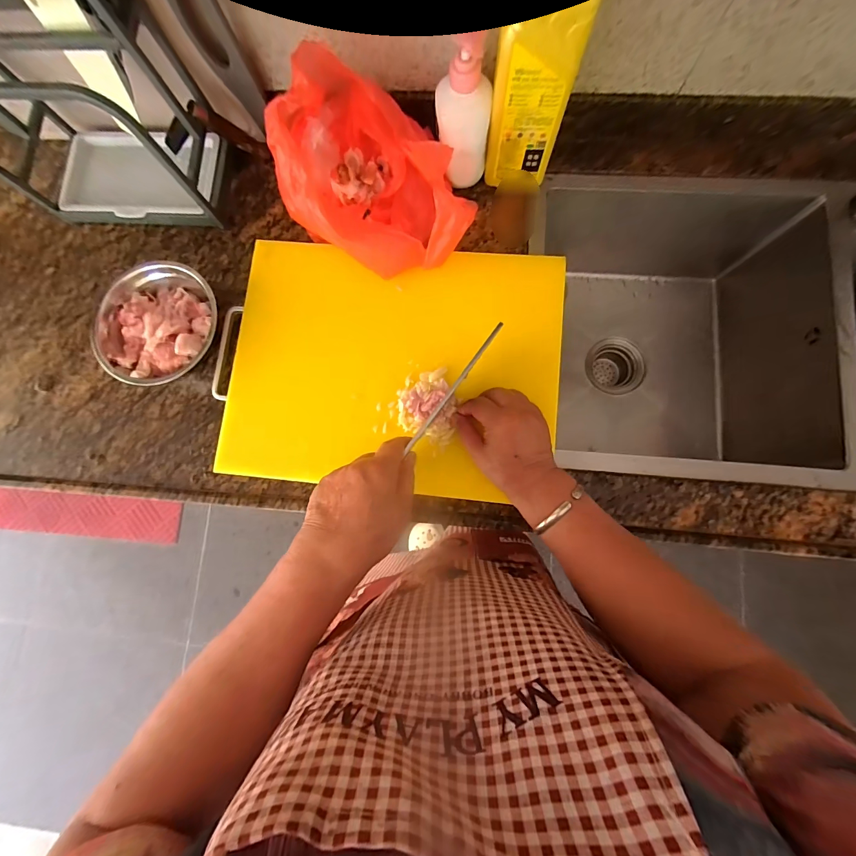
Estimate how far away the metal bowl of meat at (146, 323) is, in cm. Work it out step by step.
Edge pixels: (93, 322), (217, 322)
True size ≈ 18.4 cm
Size in the image = 217 − 93 = 124 px
Focal length ≈ 360 px
Distance from the camera = focal length × true size ÷ size in the image = 360 × 18.4 ÷ 124 = 53.4 cm
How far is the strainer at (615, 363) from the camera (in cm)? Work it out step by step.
Edge pixels: (585, 367), (645, 367)
True size ≈ 12.4 cm
Size in the image = 645 − 585 = 60 px
Distance from the camera = focal length × true size ÷ size in the image = 360 × 12.4 ÷ 60 = 74.4 cm
